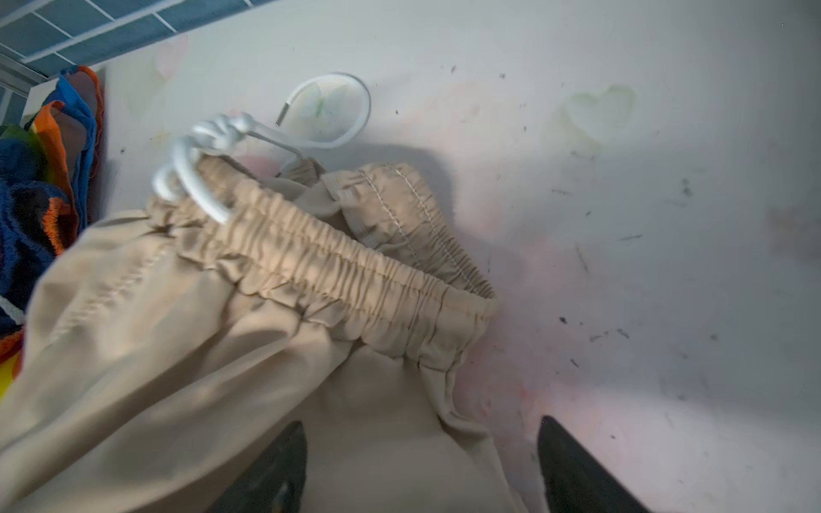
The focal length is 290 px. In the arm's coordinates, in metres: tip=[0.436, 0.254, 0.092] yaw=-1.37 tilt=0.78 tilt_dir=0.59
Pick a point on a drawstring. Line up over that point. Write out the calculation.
Drawstring: pixel (367, 104)
Where the gripper would land: (457, 393)
Offset right in the image: about -0.061 m
Offset up in the image: about 0.189 m
Image right, in the arm's axes = (cos(yaw), sin(yaw)) = (cos(-1.37), sin(-1.37)) = (0.199, -0.980)
Image up, in the arm's axes = (-sin(yaw), cos(yaw)) = (0.980, 0.199)
Move = offset right * image right + offset up * image up = -0.061 * (0.199, -0.980) + 0.189 * (0.980, 0.199) = (0.173, 0.097) m
Goal = tip + move = (0.436, 0.254) + (0.173, 0.097) = (0.609, 0.351) m
Length of the move = sqrt(0.173^2 + 0.097^2) = 0.198 m
Lined up before moving (within 0.02 m)? 0.198 >= 0.02, so no
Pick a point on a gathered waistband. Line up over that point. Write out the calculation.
Gathered waistband: pixel (332, 275)
Where the gripper would land: (457, 393)
Offset right in the image: about -0.039 m
Offset up in the image: about 0.052 m
Image right, in the arm's axes = (cos(yaw), sin(yaw)) = (cos(-1.37), sin(-1.37)) = (0.199, -0.980)
Image up, in the arm's axes = (-sin(yaw), cos(yaw)) = (0.980, 0.199)
Move = offset right * image right + offset up * image up = -0.039 * (0.199, -0.980) + 0.052 * (0.980, 0.199) = (0.043, 0.049) m
Goal = tip + move = (0.436, 0.254) + (0.043, 0.049) = (0.479, 0.303) m
Length of the move = sqrt(0.043^2 + 0.049^2) = 0.065 m
Lined up before moving (within 0.02 m)? 0.065 >= 0.02, so no
